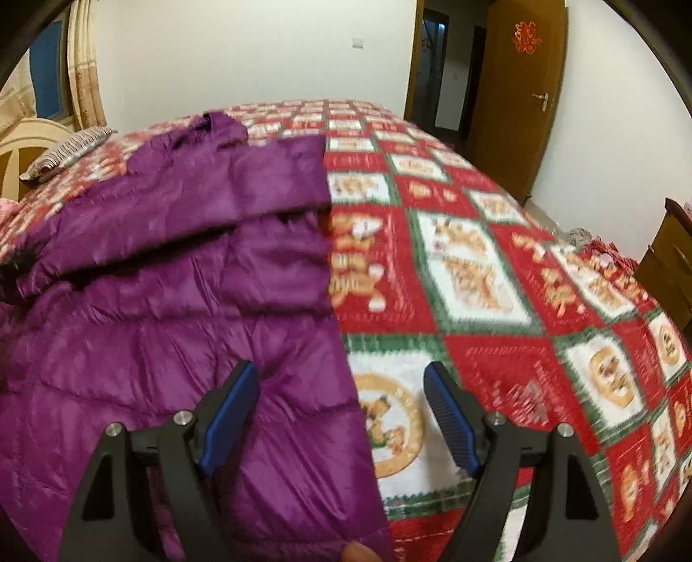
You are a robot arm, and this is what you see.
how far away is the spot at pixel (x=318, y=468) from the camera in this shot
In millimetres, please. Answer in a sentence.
The depth is 88 mm.
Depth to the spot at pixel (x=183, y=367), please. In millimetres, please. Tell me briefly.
Somewhere near 110 mm.
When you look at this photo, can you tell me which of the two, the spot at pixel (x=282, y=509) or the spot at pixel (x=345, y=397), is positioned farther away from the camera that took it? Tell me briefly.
the spot at pixel (x=345, y=397)
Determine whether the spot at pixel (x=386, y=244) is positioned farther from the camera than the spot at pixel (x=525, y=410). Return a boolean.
true
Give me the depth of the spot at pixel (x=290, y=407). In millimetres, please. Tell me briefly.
Estimated at 106 mm.
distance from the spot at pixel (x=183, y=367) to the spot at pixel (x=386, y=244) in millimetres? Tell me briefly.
Close to 165 mm.
